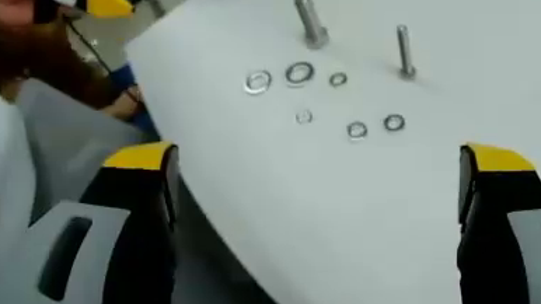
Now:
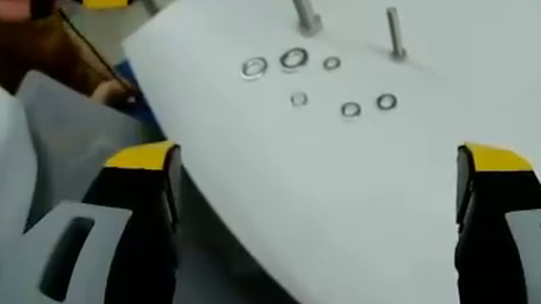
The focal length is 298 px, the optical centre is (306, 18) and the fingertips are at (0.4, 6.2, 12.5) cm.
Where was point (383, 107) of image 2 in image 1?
[390, 128]
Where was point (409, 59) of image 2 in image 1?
[419, 77]
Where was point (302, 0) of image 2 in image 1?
[307, 13]
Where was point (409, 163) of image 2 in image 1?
[416, 185]
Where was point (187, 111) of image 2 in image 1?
[188, 115]
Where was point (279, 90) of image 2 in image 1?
[284, 106]
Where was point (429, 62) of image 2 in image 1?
[438, 80]
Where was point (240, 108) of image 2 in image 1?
[243, 122]
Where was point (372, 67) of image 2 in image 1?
[379, 85]
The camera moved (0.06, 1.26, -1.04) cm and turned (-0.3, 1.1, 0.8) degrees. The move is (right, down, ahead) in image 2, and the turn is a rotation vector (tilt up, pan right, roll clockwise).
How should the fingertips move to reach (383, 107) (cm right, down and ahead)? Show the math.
Same point in image 1: (390, 128)
Lens distortion: too large to triangulate
Depth by eye ≈ 25.6 cm
Right of the camera ≈ 6.9 cm
Down from the camera ≈ 8.0 cm
From the fingertips = (right, down, depth) - fingertips = (6.9, 8.0, 25.6) - (0.4, 6.2, 12.5) = (6.5, 1.8, 13.1) cm
Between the fingers? no
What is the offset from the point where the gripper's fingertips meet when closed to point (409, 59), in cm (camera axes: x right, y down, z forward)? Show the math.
Same point in image 1: (419, 77)
Lens distortion: too large to triangulate
Depth by eye ≈ 29.0 cm
Right of the camera ≈ 10.5 cm
Down from the camera ≈ 4.1 cm
From the fingertips = (right, down, depth) - fingertips = (10.5, 4.1, 29.0) - (0.4, 6.2, 12.5) = (10.1, -2.1, 16.5) cm
Between the fingers? no
